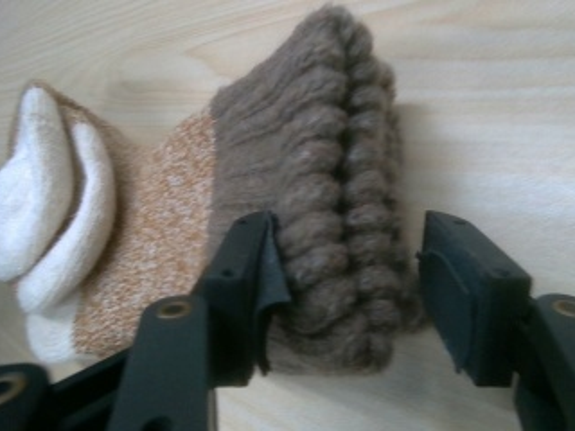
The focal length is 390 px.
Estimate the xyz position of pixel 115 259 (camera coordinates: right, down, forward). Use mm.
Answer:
(-68, 18, 160)

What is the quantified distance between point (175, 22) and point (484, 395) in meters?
0.221

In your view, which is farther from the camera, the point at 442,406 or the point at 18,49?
the point at 18,49

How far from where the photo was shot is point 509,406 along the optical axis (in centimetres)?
8.6

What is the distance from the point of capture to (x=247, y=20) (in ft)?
0.579

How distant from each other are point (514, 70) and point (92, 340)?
171 millimetres

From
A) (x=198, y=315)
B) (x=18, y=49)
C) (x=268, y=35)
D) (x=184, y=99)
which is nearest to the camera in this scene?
(x=198, y=315)

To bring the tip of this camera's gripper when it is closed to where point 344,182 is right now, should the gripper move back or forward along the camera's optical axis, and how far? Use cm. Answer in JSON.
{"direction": "back", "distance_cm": 3.3}

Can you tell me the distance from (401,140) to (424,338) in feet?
0.190

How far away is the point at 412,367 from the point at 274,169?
0.066 m

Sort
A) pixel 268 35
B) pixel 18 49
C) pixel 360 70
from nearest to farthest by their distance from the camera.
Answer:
1. pixel 360 70
2. pixel 268 35
3. pixel 18 49

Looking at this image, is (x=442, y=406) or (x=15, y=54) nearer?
(x=442, y=406)

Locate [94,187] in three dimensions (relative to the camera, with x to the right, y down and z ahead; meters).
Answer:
(-0.079, -0.011, 0.164)

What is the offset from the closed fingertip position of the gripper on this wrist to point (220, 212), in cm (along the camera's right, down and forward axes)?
(-3.5, -0.9, 0.3)

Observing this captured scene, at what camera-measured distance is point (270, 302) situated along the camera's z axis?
7.1 cm

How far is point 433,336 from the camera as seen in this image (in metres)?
0.100

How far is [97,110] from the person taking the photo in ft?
0.826

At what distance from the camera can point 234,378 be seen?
70 mm

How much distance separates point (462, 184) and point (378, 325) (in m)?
0.054

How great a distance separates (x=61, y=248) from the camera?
0.521ft

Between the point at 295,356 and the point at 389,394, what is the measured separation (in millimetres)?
46

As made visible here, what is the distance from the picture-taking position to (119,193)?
17.1cm

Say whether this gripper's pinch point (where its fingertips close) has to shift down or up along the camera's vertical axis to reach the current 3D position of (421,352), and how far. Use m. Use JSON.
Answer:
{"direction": "down", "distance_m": 0.029}

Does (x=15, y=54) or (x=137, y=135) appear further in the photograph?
(x=15, y=54)

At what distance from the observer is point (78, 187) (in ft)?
0.544

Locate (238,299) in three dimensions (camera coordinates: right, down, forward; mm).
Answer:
(-8, 14, 66)

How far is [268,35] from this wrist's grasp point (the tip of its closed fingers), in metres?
0.104
